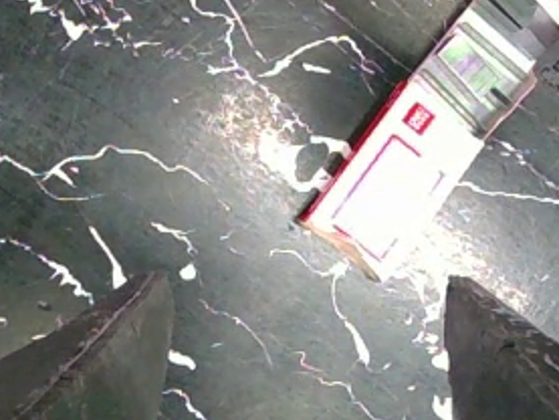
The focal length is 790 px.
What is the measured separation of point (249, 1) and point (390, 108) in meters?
0.07

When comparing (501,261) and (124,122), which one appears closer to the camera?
(124,122)

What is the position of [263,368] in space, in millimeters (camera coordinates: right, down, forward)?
(-6, 61, 304)

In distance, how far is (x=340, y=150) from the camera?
1.002ft

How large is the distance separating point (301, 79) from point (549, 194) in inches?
4.51

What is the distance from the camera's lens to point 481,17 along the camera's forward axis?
30.7 cm

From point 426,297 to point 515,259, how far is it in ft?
0.14

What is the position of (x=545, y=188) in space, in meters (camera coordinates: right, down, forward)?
(0.111, -0.009, 0.322)

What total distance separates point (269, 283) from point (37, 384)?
212mm

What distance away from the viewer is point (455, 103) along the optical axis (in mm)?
303

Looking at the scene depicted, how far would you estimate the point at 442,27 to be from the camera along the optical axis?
1.018ft

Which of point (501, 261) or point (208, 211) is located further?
point (501, 261)

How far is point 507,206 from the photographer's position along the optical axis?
31.9 centimetres

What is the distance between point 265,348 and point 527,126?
13.9 cm

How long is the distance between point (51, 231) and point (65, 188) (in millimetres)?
16

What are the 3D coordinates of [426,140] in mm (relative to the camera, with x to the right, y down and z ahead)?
(57, -27, 299)

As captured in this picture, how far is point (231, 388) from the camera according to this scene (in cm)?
30.3

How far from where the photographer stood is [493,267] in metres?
0.32

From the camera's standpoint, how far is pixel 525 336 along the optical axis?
0.11 meters

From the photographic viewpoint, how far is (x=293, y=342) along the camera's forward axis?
306mm

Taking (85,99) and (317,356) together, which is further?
(317,356)
